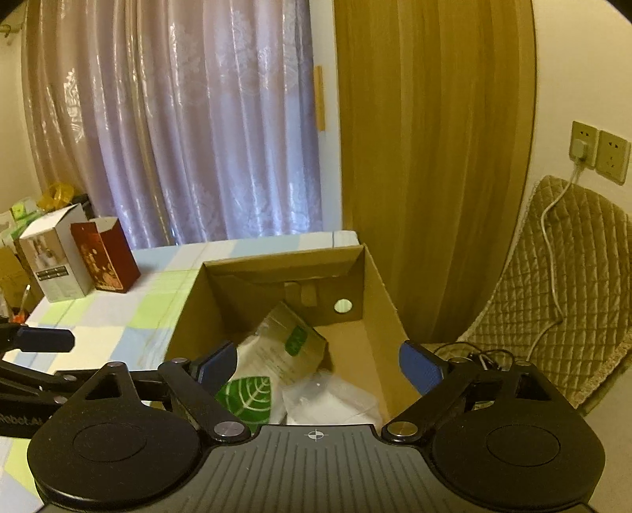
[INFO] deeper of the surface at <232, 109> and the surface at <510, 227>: the surface at <232, 109>
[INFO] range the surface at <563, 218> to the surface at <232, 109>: 137.0 cm
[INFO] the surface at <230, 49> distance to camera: 104.1 cm
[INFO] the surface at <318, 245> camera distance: 63.1 cm
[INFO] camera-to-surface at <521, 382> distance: 7.2 cm
